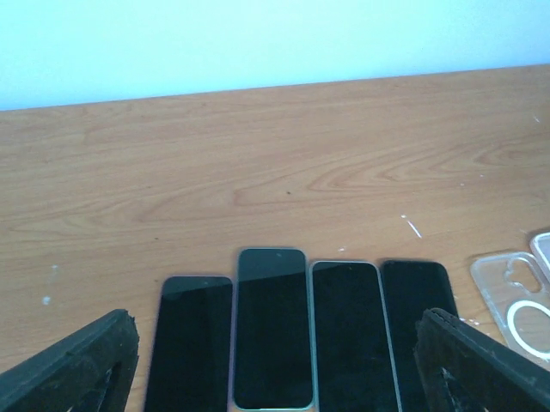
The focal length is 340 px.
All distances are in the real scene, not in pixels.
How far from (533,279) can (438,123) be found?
0.243m

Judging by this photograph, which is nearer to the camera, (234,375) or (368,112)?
(234,375)

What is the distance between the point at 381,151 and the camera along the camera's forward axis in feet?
1.482

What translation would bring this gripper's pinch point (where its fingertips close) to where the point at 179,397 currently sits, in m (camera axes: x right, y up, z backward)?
(-0.078, -0.124, -0.181)

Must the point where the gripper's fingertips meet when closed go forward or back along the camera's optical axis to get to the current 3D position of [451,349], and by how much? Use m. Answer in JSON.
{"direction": "back", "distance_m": 0.018}

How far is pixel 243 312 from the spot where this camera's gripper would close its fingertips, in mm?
231

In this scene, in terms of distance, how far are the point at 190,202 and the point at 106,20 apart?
0.241m

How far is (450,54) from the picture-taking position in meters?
0.544

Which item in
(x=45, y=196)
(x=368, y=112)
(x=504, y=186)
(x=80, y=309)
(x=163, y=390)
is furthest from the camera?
(x=368, y=112)

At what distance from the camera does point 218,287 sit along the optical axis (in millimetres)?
328

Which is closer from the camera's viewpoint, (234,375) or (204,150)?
(234,375)

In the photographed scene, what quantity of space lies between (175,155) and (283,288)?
0.220m

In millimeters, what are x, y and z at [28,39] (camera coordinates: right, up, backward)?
(-290, 200, -396)

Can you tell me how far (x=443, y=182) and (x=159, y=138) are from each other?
14.68 inches

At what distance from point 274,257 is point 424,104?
35.3 centimetres

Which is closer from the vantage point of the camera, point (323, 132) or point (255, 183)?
point (255, 183)

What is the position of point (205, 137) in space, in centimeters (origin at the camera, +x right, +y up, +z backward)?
(-8.8, 9.2, -44.7)

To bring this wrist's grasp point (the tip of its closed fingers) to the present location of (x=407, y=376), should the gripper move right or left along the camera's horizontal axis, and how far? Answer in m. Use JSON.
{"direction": "right", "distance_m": 0.118}

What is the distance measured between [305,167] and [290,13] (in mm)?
203

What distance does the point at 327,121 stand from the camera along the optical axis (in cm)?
47.8

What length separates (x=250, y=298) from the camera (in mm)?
323

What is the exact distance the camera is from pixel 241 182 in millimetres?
409

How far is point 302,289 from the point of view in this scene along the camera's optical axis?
1.081 ft

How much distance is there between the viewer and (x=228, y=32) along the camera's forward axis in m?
0.438

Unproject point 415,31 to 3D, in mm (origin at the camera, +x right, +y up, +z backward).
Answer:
(212, 260, -493)

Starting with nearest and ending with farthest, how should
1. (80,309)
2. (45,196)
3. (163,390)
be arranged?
1. (163,390)
2. (80,309)
3. (45,196)

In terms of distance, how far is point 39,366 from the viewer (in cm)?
6.2
